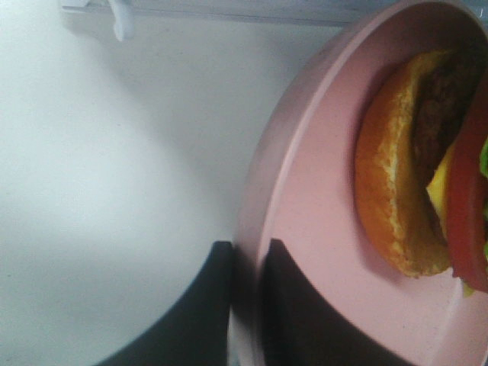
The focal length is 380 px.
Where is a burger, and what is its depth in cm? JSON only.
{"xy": [396, 191], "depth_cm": 15.0}
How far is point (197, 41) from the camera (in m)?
0.24
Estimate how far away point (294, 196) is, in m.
0.15
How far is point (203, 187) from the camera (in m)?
0.26
